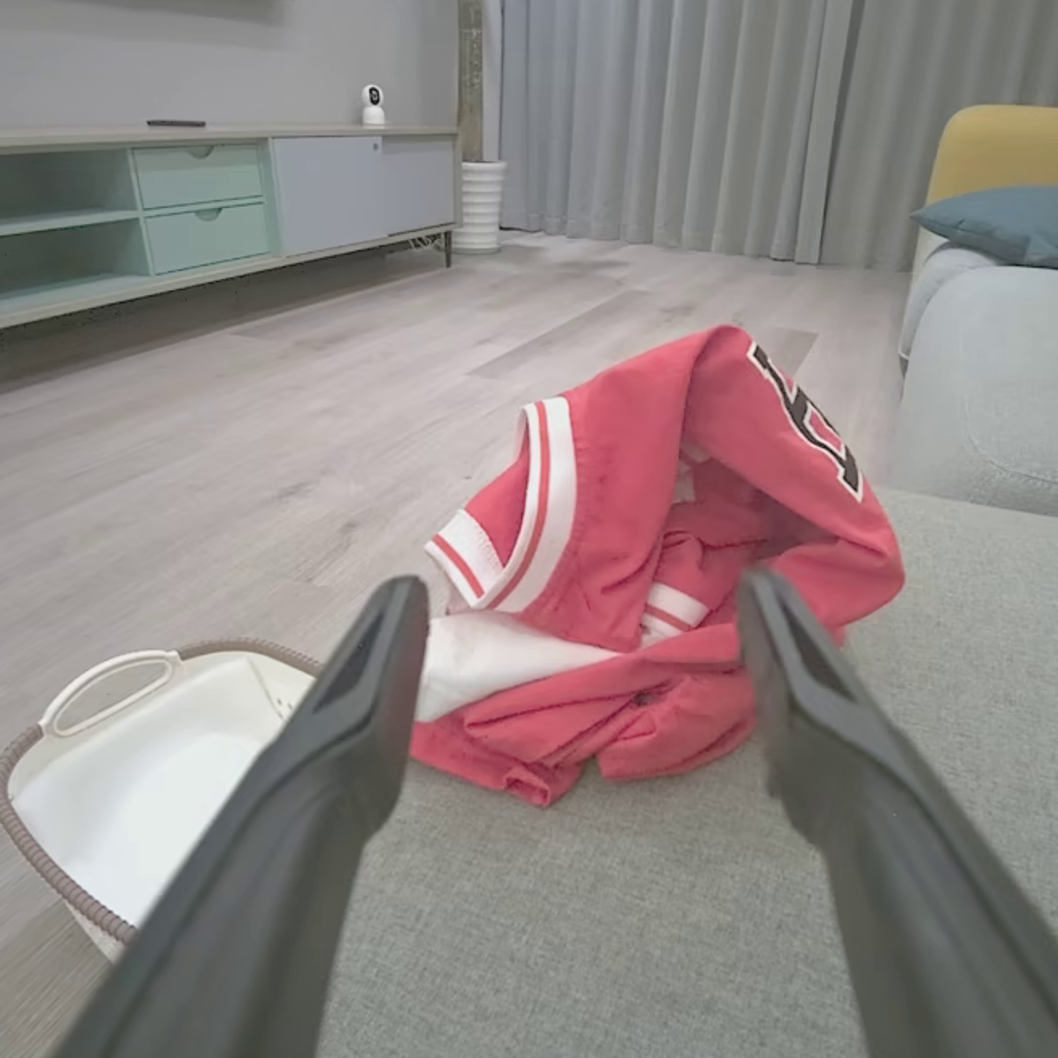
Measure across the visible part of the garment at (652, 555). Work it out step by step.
Physical size ≈ 19.3 cm
Endpoints: (430, 766), (814, 402)
Apparent size = sqrt((814 - 430)^2 + (766 - 402)^2) = 529 px
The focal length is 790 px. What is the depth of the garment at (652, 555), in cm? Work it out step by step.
Depth = focal length * physical size / apparent size = 790 * 19.3 / 529 = 28.8 cm
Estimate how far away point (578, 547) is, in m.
0.28
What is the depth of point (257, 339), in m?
2.10
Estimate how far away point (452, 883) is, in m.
0.26
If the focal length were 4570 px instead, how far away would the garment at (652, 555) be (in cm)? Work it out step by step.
Depth = focal length * physical size / apparent size = 4570 * 19.3 / 529 = 166.7 cm
